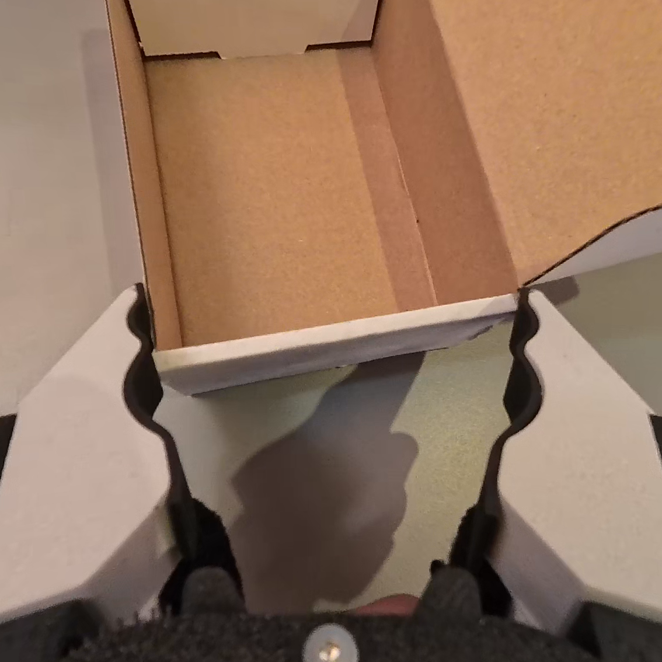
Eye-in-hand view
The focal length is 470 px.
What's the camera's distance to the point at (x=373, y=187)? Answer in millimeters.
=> I'd estimate 197 mm.
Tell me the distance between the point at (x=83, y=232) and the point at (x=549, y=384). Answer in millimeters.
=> Just about 171 mm.
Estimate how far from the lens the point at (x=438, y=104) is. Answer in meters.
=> The depth is 0.166 m.
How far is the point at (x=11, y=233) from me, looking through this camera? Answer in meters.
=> It's roughly 0.178 m from the lens.
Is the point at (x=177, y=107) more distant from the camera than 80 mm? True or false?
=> True
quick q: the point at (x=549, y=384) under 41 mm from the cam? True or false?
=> False
